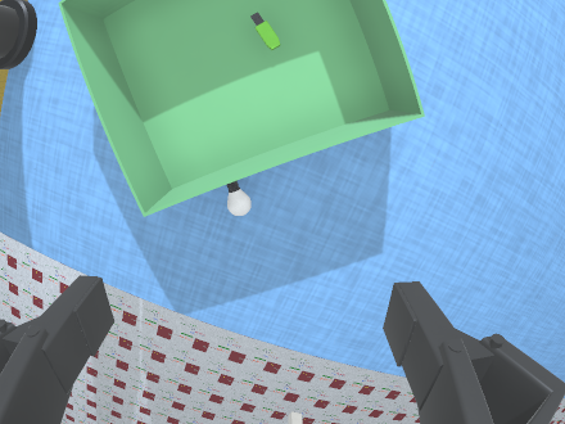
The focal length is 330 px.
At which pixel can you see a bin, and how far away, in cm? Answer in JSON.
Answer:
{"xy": [211, 59], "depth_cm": 28.7}

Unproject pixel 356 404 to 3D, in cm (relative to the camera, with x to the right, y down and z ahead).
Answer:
(39.4, 98.5, 147.7)

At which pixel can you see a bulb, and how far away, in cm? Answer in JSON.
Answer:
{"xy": [238, 199], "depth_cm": 31.3}

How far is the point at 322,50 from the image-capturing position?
0.286m

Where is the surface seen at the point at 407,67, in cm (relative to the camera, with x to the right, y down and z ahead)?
(9.5, -10.9, 22.0)

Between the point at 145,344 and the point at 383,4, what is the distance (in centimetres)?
153.1

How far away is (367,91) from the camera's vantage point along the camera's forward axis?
29.9 cm

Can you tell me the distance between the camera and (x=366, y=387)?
1434 mm

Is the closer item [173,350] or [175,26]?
[175,26]

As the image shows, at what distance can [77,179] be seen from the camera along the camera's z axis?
324mm

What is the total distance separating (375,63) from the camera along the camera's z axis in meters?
0.286

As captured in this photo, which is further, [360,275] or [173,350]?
[173,350]

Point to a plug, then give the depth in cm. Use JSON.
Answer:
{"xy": [266, 31], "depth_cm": 26.9}

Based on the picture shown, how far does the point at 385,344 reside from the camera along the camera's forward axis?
1.320ft

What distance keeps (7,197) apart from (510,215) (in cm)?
64.7

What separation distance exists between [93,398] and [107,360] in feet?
1.434

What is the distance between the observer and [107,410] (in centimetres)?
152.6

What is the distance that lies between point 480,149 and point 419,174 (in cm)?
8.3

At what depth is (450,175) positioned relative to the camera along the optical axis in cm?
32.9
